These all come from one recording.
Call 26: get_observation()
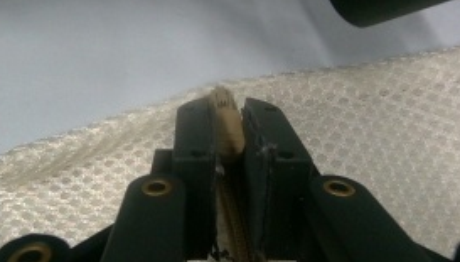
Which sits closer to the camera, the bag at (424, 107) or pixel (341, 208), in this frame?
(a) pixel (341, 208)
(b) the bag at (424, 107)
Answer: (a)
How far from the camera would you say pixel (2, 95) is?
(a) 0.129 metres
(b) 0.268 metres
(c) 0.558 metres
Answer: (a)
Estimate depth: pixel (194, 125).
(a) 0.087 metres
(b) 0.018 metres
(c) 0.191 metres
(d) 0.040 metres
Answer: (a)
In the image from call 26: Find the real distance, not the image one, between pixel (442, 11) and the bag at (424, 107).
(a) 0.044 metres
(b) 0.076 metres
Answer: (a)
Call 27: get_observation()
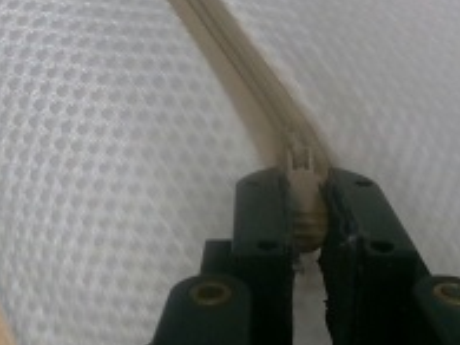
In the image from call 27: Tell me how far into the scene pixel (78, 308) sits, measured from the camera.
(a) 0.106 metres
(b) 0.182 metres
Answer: (a)
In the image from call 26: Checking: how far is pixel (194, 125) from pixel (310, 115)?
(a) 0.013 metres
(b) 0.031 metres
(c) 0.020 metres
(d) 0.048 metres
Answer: (d)
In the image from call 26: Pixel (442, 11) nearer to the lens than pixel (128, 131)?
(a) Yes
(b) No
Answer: (b)
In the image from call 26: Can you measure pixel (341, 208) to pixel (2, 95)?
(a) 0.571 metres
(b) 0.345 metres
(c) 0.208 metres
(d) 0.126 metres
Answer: (d)
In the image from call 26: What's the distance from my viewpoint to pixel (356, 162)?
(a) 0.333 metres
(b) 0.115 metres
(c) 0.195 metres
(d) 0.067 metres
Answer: (b)
